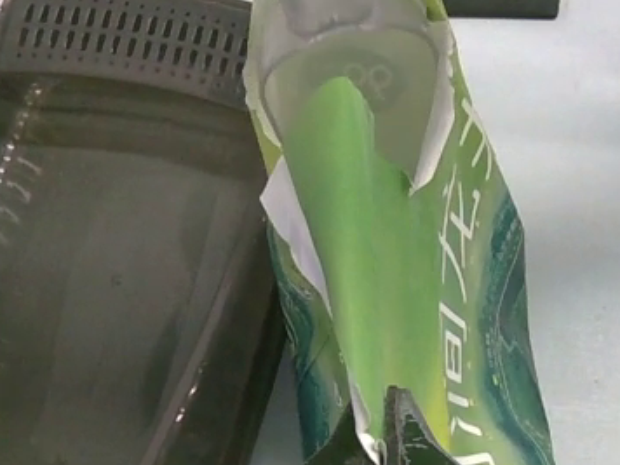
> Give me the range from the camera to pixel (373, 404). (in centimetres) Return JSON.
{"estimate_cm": 11.6}
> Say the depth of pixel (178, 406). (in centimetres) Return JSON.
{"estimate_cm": 31.9}
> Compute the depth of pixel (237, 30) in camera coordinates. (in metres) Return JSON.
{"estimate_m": 0.426}
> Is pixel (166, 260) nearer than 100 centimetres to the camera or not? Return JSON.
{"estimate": true}
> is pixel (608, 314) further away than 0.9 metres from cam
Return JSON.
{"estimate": false}
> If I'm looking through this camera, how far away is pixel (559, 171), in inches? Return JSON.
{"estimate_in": 17.3}
